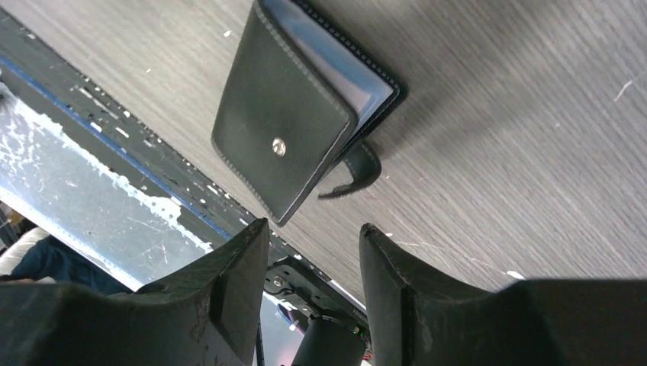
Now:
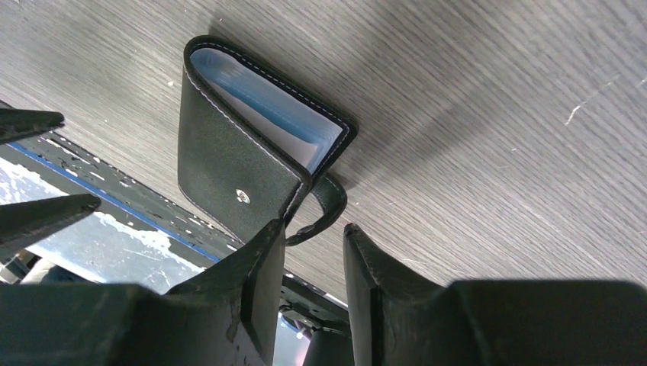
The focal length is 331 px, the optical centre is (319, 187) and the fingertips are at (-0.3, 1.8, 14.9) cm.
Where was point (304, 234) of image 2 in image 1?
[338, 192]
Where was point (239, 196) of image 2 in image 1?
[275, 146]
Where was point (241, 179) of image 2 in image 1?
[282, 126]
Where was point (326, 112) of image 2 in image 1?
[380, 72]
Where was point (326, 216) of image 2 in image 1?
[357, 182]
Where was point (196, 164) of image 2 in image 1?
[238, 112]
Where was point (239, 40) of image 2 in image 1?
out of view
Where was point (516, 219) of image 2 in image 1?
[545, 203]
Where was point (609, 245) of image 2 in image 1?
[634, 236]
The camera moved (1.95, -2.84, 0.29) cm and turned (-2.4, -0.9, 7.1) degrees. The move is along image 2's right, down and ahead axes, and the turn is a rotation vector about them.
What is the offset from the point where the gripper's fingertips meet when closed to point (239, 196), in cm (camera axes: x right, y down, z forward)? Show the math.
In image 1: (275, 146)
Lens distortion: small
Without the rotation = (275, 146) rotated by (2.4, 0.9, -7.1) degrees = (274, 137)
Shift in y = 137 − 196 = -59 px
Pixels from centre = 137 − 187 = -50 px
Depth = (focal length × move down − pixels from centre × move ahead) ÷ shift = (331 × (-2.84) − (-50) × 0.29) ÷ (-59) = (-940.04 − (-14.5)) ÷ (-59) = -925.54 ÷ (-59) = 15.7 cm
Right of the camera = (x − centre x) × depth ÷ focal length = (239 − 319) × 15.7 ÷ 331 = -3.8 cm
Down from the camera = (y − centre y) × depth ÷ focal length = (196 − 187) × 15.7 ÷ 331 = 0.4 cm
From the fingertips = (right, down, depth) − fingertips = (-3.8, 0.4, 15.7) − (-0.3, 1.8, 14.9) = (-3.5, -1.4, 0.8) cm
Between the fingers? no
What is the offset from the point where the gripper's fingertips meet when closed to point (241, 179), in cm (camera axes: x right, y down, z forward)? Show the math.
In image 1: (282, 126)
Lens distortion: small
Without the rotation = (282, 126) rotated by (2.4, 0.9, -7.1) degrees = (279, 116)
Shift in y = 116 − 179 = -63 px
Pixels from centre = 116 − 187 = -71 px
Depth = (focal length × move down − pixels from centre × move ahead) ÷ shift = (331 × (-2.84) − (-71) × 0.29) ÷ (-63) = (-940.04 − (-20.59)) ÷ (-63) = -919.45 ÷ (-63) = 14.6 cm
Right of the camera = (x − centre x) × depth ÷ focal length = (241 − 319) × 14.6 ÷ 331 = -3.4 cm
Down from the camera = (y − centre y) × depth ÷ focal length = (179 − 187) × 14.6 ÷ 331 = -0.4 cm
From the fingertips = (right, down, depth) − fingertips = (-3.4, -0.4, 14.6) − (-0.3, 1.8, 14.9) = (-3.1, -2.2, -0.3) cm
Between the fingers? maybe
